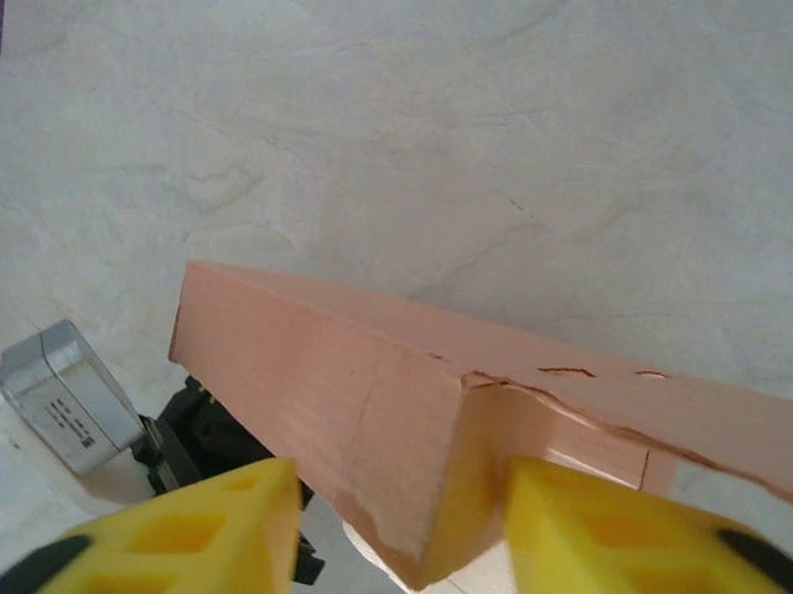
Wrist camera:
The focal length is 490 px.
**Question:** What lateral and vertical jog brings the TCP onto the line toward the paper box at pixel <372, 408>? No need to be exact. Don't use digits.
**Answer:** left one centimetre, up one centimetre

